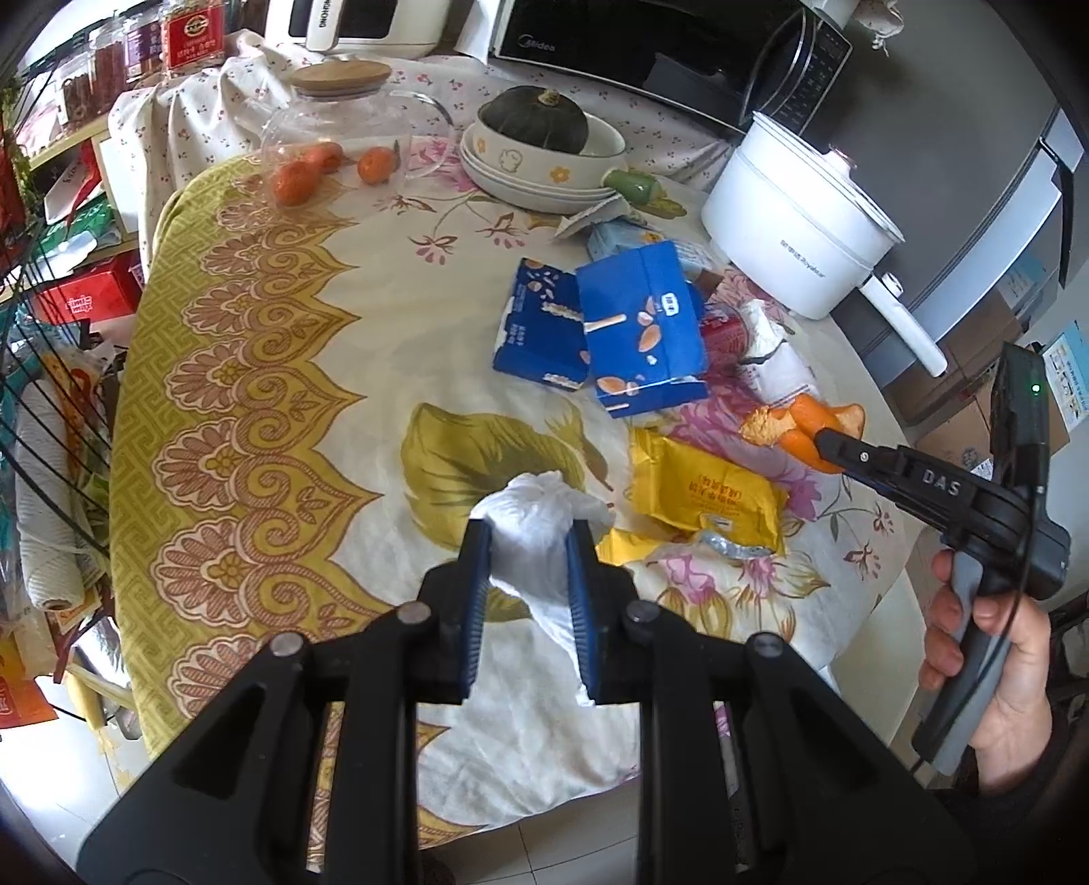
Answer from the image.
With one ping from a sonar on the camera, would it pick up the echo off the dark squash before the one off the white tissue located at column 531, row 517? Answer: no
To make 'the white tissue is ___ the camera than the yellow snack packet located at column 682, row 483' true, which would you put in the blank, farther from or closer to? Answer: closer to
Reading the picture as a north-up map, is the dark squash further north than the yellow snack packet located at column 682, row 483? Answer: yes
